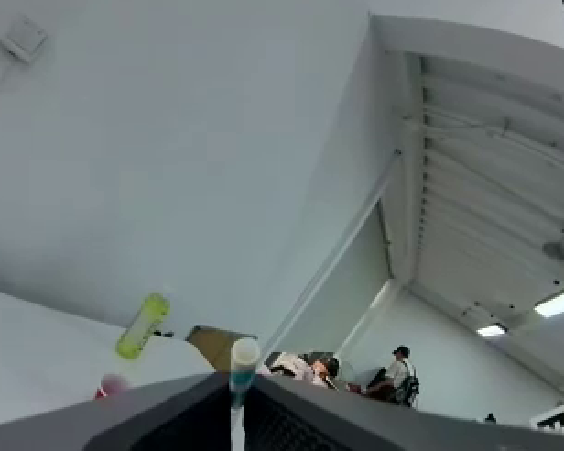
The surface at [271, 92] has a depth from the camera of 0.903 m.
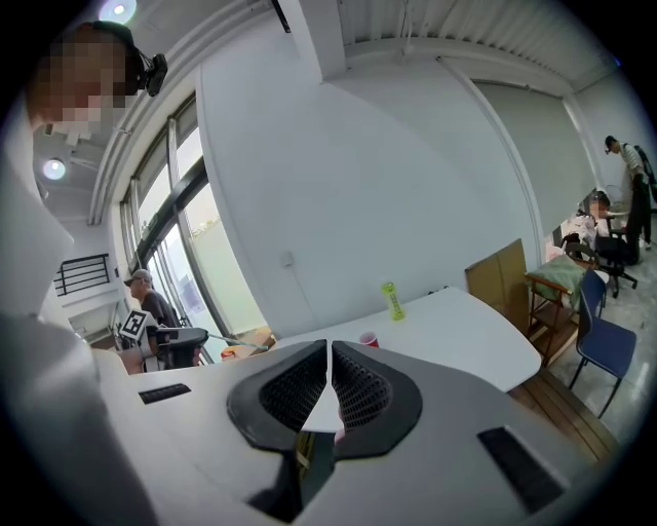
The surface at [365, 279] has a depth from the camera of 0.911 m.
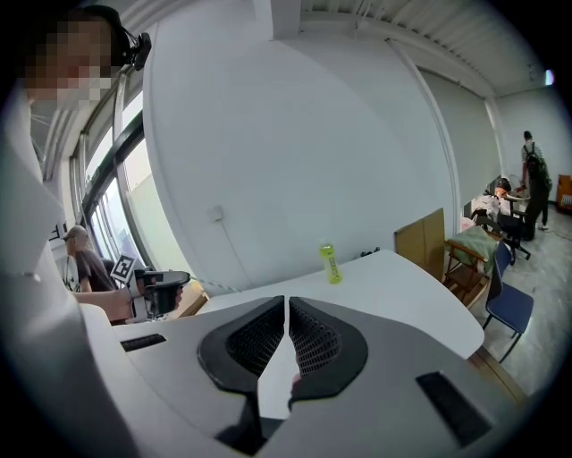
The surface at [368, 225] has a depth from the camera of 0.765 m.
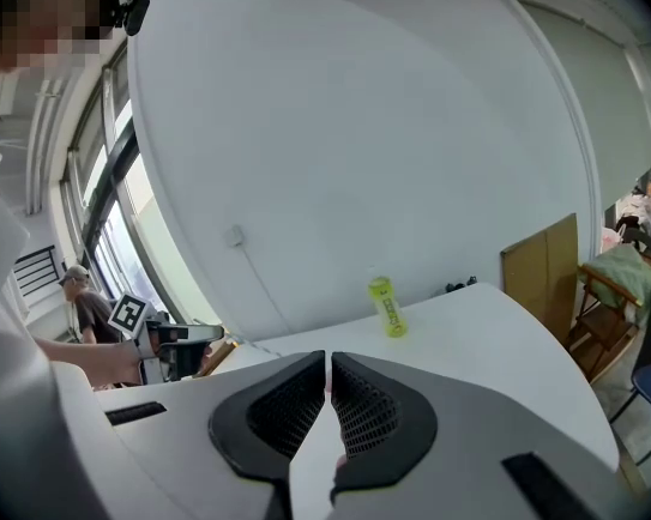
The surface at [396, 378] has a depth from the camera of 0.071 m.
